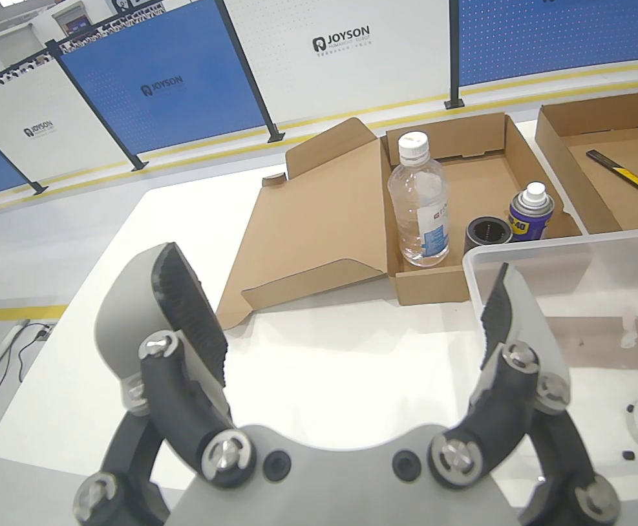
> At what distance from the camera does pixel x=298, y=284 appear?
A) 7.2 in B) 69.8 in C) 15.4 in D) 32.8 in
C
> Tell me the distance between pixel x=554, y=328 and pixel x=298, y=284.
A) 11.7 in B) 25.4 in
A
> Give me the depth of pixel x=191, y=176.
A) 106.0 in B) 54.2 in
A
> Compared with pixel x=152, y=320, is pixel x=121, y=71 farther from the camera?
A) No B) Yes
B
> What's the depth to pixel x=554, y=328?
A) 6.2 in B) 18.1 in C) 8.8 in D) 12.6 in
D
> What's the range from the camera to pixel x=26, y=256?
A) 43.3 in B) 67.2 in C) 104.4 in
C
